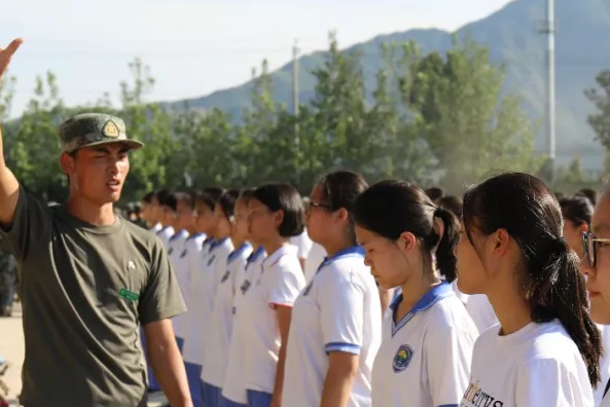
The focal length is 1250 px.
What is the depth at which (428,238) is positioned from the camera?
4.10m

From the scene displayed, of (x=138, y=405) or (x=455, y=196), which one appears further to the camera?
(x=455, y=196)

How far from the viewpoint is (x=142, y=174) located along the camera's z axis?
171 feet

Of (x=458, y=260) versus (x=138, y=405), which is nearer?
(x=458, y=260)

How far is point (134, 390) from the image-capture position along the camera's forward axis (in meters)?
4.44

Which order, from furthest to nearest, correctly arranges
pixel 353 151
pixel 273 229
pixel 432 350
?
1. pixel 353 151
2. pixel 273 229
3. pixel 432 350

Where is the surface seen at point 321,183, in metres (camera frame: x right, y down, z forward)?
(0.07, -0.09, 5.33)

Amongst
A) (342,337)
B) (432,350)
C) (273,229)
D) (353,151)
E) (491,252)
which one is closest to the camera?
(491,252)

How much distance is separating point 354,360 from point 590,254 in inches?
104

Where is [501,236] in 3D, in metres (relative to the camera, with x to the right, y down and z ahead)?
(0.49, 0.08, 3.13)

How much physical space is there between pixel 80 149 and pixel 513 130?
2055 inches

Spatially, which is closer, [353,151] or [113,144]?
[113,144]

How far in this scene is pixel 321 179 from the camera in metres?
5.42

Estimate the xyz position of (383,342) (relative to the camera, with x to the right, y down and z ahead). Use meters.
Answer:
(0.25, 0.45, 4.03)

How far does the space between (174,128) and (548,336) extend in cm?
5528

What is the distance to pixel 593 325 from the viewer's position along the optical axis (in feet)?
10.2

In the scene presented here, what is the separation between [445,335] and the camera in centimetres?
379

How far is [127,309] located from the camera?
14.7 feet

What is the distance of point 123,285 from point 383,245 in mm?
985

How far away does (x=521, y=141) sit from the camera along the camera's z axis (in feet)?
186

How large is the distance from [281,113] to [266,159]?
6.46 ft

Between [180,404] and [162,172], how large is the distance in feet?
160

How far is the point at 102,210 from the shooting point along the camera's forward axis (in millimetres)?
4518
